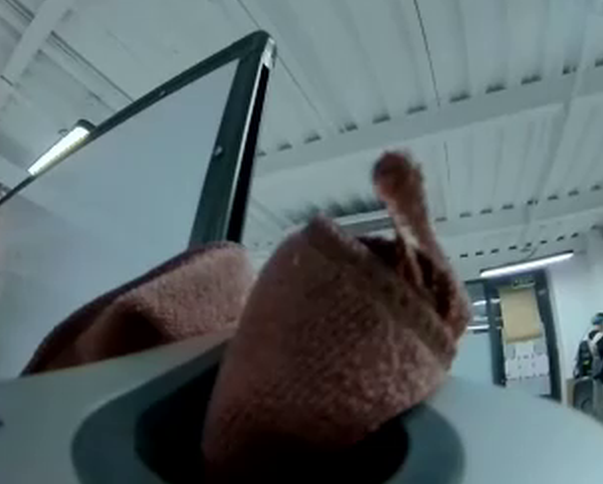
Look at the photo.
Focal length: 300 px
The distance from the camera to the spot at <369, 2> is 1.07m.
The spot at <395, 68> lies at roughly 1.42m from the camera.
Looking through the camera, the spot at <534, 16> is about 1.01m away.
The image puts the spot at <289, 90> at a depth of 1.59m.
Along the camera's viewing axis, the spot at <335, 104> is 1.69m out.
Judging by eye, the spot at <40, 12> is 0.87m from the camera.
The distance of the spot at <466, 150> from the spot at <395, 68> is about 0.98m.
